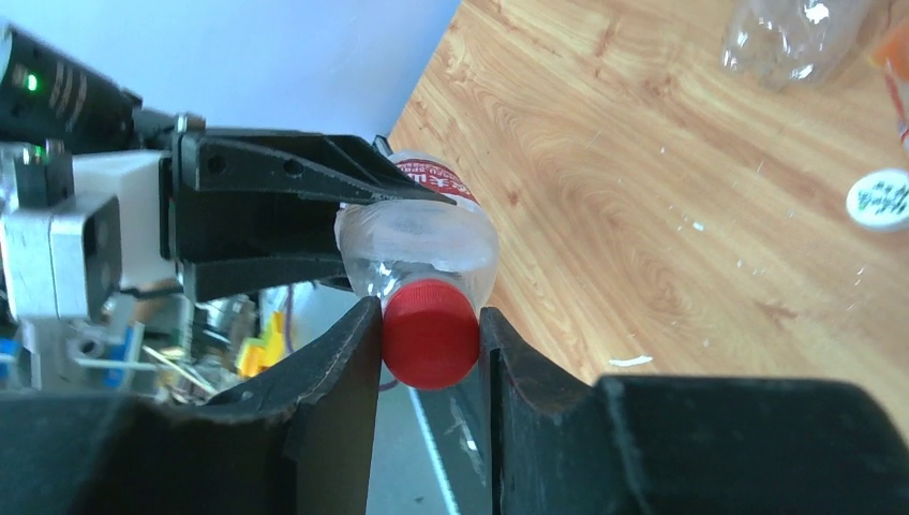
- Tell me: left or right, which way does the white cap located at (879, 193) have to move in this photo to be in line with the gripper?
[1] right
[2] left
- [2] left
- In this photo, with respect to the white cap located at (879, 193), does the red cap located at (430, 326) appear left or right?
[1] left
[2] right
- [1] left
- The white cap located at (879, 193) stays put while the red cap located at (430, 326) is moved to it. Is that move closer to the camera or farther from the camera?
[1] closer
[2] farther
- [2] farther
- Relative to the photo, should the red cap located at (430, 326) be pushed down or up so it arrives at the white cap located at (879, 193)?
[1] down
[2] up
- [2] up
